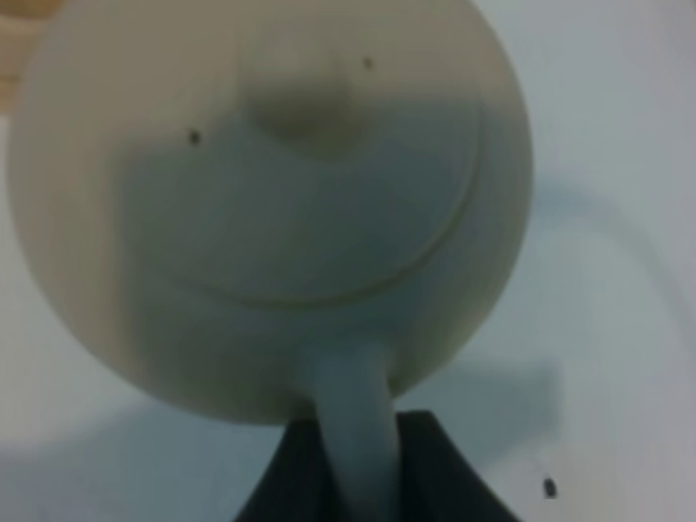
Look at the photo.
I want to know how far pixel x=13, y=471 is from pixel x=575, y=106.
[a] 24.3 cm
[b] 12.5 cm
a
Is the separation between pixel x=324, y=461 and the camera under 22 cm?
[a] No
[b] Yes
b
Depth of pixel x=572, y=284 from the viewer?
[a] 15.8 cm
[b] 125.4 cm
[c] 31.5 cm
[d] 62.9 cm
c
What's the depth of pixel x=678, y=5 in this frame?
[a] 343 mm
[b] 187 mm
a
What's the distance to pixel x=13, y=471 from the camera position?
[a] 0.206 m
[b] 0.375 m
a
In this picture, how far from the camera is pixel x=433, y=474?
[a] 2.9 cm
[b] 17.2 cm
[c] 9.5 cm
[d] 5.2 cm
c
